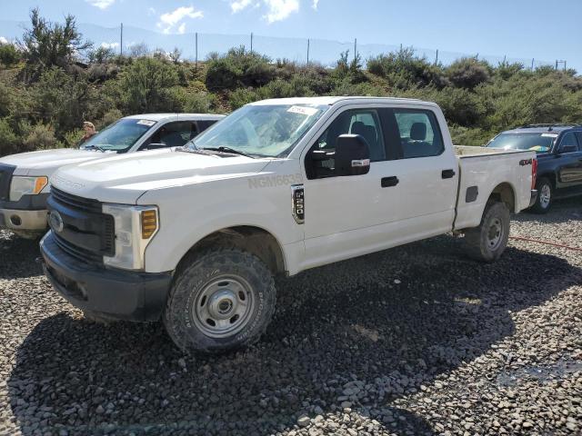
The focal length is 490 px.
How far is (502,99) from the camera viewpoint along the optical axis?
2327 centimetres

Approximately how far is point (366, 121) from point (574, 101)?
22969mm

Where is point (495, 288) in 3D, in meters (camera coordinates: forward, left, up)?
(5.51, -2.30, -0.79)

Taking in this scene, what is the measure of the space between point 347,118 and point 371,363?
2.22 metres

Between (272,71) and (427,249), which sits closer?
(427,249)

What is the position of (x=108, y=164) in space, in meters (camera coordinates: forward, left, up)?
(4.00, 1.49, 0.43)

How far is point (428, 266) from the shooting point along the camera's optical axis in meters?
6.13

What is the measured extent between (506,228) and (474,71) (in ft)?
83.8

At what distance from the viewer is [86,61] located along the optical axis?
67.9 feet

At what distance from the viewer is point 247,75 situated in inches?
907

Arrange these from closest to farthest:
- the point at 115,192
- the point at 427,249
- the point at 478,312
1. the point at 115,192
2. the point at 478,312
3. the point at 427,249

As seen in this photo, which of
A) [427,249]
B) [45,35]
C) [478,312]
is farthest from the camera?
[45,35]

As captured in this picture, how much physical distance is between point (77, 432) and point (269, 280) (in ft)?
5.47

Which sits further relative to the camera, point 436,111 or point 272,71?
point 272,71

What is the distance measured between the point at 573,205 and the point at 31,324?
37.5ft

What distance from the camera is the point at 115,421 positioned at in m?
2.97

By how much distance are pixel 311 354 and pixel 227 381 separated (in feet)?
2.40

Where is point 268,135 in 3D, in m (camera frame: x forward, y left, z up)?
(4.42, 0.20, 0.74)

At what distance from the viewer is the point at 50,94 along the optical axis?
1548cm

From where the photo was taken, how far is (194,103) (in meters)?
17.4

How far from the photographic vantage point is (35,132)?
13258 millimetres

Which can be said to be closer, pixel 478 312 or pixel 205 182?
pixel 205 182

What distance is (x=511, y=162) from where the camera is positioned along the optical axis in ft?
20.9
